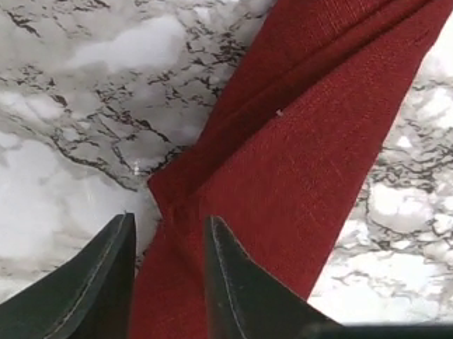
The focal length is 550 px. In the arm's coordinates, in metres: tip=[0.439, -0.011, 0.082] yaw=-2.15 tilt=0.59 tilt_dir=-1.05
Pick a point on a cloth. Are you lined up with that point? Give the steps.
Cloth: at (345, 34)
Where the gripper would land: (125, 153)
Error right in the image ≈ 0.063 m
Error up in the image ≈ 0.047 m
Image right, in the arm's axes = (cos(yaw), sin(yaw)) = (cos(-2.15), sin(-2.15)) = (-0.547, -0.837)
Image up, in the arm's axes = (-sin(yaw), cos(yaw)) = (0.837, -0.547)
Move = error right × image right + error up × image up = 0.063 × (-0.547, -0.837) + 0.047 × (0.837, -0.547) = (0.005, -0.078) m
New position = tip + move = (0.439, -0.011) + (0.005, -0.078) = (0.444, -0.089) m
Length of the move = √(0.005² + (-0.078)²) = 0.078 m
Lined up (within 0.02 m)? 0.078 ≥ 0.02, so no
